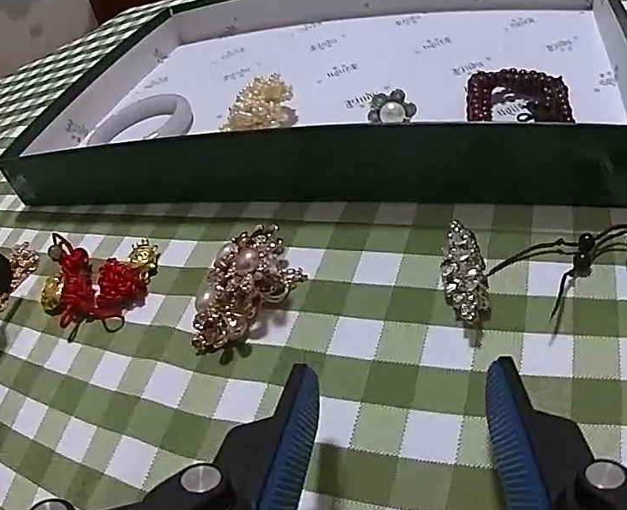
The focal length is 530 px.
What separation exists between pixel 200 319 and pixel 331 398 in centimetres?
5.4

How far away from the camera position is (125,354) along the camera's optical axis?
7.11 inches

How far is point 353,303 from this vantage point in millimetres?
169

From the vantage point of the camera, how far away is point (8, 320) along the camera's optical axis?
0.215 metres

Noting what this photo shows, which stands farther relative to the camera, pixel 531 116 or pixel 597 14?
pixel 597 14

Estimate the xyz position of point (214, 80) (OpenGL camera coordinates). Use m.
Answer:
(-0.068, 0.113, -0.329)

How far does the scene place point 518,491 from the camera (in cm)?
8.2

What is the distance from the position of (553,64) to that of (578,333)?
16.9 centimetres

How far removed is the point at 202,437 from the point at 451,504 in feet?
0.243

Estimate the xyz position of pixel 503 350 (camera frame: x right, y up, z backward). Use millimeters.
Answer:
(53, -27, -141)

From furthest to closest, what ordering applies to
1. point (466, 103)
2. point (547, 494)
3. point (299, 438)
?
point (466, 103)
point (299, 438)
point (547, 494)

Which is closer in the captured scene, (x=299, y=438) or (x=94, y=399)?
(x=299, y=438)

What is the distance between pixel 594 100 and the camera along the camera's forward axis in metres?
0.211

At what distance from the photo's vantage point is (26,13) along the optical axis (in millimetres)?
2103

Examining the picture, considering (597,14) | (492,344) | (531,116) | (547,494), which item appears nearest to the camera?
(547,494)

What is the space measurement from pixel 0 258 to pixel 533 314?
0.723ft

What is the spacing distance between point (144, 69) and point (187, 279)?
246 millimetres

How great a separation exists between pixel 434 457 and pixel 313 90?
21.2 cm

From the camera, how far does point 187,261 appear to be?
20.6 centimetres

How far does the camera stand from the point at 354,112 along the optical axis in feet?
0.826

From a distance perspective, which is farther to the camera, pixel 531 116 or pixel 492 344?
pixel 531 116

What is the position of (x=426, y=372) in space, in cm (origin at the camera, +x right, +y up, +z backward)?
(3.1, -3.3, -14.3)

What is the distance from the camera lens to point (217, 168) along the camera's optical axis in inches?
8.33
